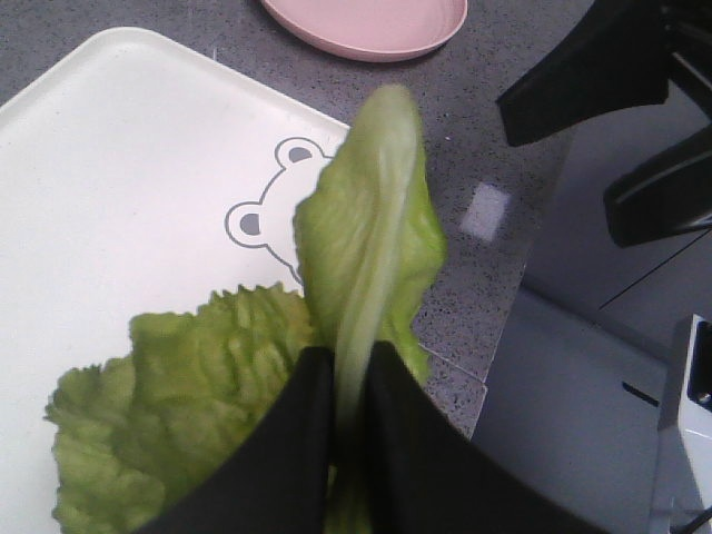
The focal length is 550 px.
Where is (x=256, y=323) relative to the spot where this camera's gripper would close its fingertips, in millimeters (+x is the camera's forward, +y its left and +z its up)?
(10, 21, 11)

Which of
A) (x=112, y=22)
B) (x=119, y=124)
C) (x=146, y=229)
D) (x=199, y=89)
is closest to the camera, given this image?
(x=146, y=229)

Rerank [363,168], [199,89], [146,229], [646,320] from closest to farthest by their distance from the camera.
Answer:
[363,168] → [146,229] → [199,89] → [646,320]

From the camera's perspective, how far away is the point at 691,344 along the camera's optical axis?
0.468 metres

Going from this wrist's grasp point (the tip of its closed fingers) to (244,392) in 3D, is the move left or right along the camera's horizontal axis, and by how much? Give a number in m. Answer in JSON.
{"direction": "left", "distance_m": 0.022}

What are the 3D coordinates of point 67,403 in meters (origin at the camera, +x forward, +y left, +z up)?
(0.135, 0.067, -0.039)

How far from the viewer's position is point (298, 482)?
0.225ft

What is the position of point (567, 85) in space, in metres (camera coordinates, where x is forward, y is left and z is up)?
(0.212, -0.086, 0.060)

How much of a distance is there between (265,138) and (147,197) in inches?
3.70

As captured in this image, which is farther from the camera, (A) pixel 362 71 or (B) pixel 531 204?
(A) pixel 362 71

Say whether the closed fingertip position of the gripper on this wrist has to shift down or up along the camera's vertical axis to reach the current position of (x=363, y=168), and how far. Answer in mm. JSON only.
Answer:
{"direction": "up", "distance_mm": 45}

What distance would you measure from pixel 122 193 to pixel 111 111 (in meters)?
0.069

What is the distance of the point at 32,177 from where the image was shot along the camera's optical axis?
340 mm

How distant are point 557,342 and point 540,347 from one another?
0.050 meters

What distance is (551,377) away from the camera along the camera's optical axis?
4.112ft

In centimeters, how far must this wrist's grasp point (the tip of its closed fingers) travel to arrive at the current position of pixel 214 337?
3.2

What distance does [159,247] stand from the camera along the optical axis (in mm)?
333

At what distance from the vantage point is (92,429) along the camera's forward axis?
0.130m

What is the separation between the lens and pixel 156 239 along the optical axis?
0.335 metres

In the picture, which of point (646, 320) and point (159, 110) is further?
point (646, 320)

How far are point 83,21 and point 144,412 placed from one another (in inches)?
15.67

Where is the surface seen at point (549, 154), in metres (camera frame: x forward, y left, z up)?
(0.452, -0.169, 0.073)

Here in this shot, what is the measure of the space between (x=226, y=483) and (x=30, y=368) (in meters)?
0.260

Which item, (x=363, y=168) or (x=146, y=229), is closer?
(x=363, y=168)

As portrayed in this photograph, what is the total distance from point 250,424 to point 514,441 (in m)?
1.178

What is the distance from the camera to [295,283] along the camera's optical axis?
13.33 inches

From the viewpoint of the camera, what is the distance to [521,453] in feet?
3.789
